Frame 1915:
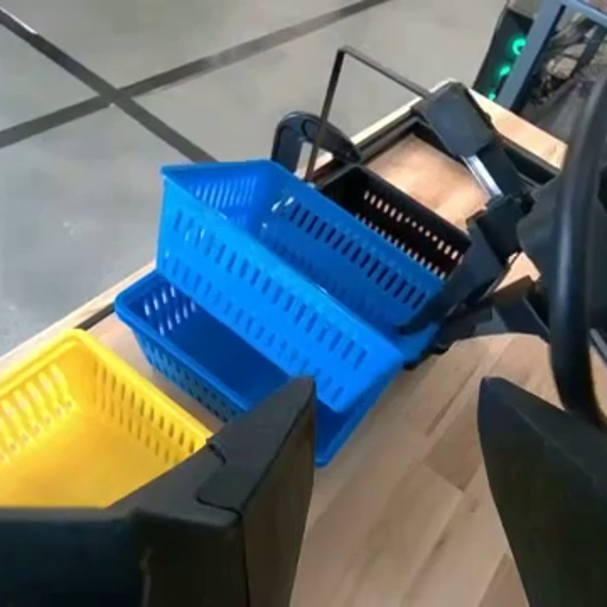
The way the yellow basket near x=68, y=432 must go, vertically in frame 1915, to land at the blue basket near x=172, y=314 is up.
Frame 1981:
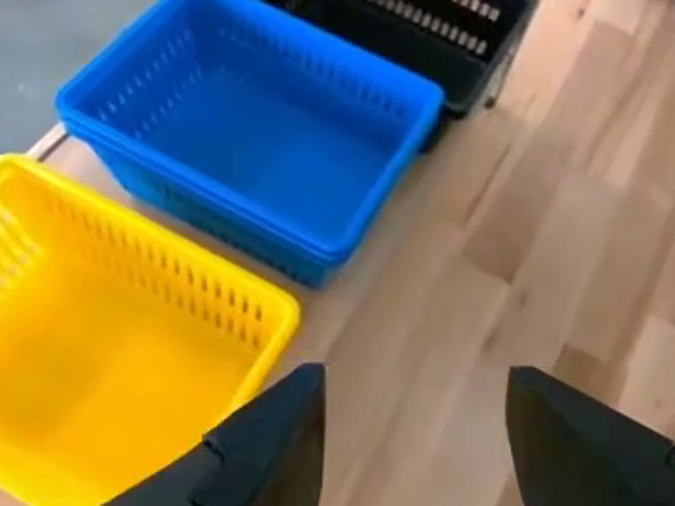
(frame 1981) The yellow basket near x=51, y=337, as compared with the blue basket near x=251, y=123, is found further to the left in the image.
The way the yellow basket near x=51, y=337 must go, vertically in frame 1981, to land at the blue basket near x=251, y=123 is up.
